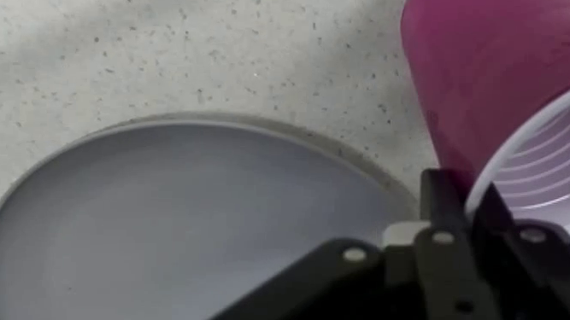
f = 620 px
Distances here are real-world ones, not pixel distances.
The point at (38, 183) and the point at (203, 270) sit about 99 millimeters from each other.
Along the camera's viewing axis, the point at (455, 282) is 102 millimeters out.
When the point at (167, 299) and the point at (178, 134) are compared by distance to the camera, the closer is the point at (178, 134).
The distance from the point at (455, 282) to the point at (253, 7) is 201 millimeters.
